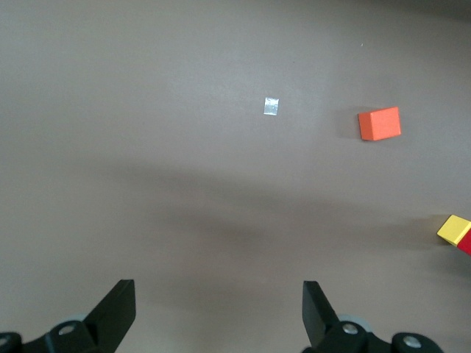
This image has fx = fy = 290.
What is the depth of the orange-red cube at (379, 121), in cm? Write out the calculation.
Real span ~ 4.9 cm
Endpoints: (377, 110), (382, 138)
Span in pixels = sqrt((382 - 377)**2 + (138 - 110)**2) = 28 px
Depth = focal length * real span / span in pixels = 290 * 4.9 / 28 = 50.8 cm
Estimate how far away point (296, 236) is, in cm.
56.9
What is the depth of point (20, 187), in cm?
53.5
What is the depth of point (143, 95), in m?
0.51
